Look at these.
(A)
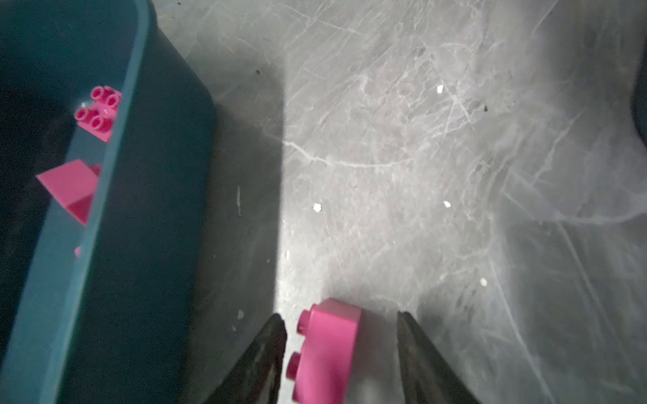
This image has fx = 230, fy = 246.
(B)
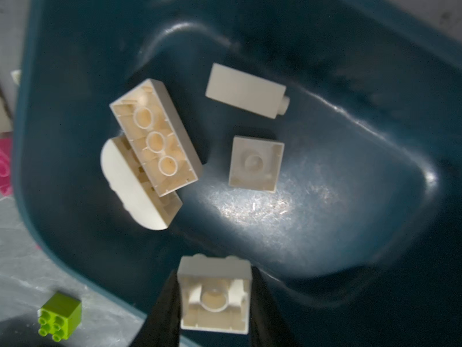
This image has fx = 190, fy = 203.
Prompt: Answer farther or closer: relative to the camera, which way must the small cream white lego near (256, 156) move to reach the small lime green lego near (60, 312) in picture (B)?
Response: Farther

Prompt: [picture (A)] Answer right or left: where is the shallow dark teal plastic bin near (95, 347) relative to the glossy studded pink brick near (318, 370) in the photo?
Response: Left

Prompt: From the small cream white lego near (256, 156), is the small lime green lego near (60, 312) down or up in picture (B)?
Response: Down

